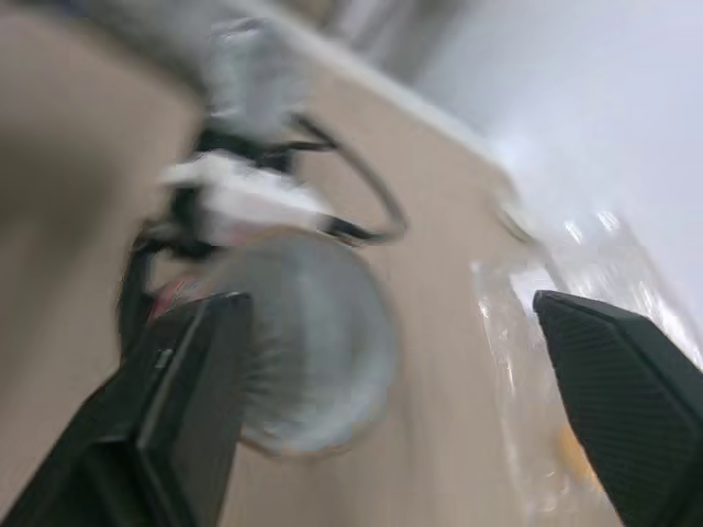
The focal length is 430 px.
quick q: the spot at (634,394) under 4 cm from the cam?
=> no
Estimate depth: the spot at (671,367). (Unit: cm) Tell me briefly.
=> Around 6.4 cm.
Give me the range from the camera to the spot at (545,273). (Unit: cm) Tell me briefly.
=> 52.2 cm, roughly.
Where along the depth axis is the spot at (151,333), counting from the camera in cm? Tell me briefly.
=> I'd estimate 7.2 cm.
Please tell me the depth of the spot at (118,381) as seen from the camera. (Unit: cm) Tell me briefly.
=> Looks like 6.2 cm.
